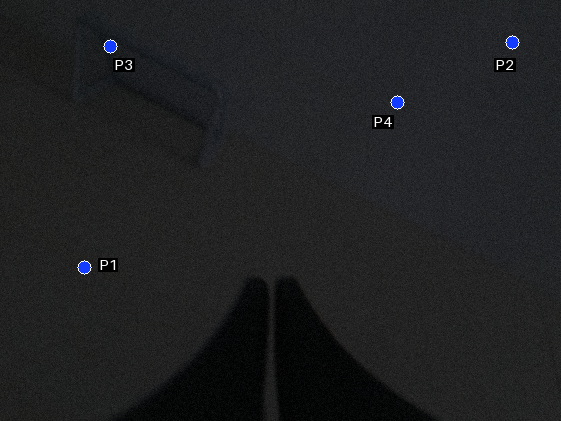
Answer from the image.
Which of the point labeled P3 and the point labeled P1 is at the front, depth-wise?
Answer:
The point labeled P1
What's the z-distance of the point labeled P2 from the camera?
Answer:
18.5 inches
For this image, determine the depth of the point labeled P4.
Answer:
21.7 inches
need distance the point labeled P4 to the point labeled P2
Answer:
5.4 inches
